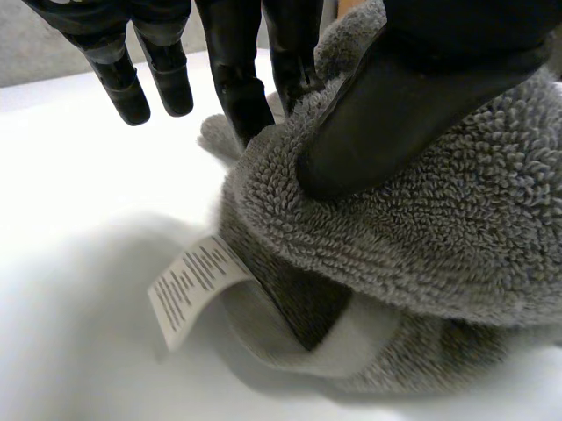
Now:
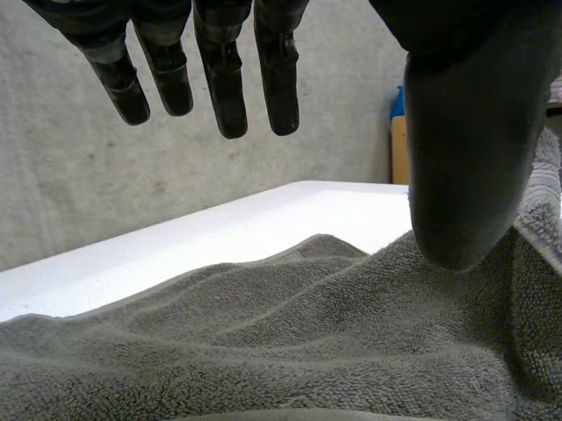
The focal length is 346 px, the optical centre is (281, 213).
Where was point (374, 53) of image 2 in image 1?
out of view
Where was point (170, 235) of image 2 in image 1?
[72, 90]
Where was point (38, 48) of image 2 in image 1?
out of view
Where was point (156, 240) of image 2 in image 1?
[54, 94]
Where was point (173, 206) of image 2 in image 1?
[76, 58]
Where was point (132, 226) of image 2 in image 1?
[22, 77]
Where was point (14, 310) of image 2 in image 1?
out of view
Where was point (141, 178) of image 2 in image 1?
[25, 13]
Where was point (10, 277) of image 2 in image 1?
out of view
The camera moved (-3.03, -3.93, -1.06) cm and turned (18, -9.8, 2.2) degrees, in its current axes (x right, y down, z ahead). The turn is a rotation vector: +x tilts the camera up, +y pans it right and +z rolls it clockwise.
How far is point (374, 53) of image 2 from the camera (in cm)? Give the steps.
Same point in image 1: out of view, so can't triangulate
Estimated depth ≈ 123.6 cm
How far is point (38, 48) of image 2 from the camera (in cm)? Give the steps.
Same point in image 1: out of view, so can't triangulate
Estimated depth ≈ 53.1 cm
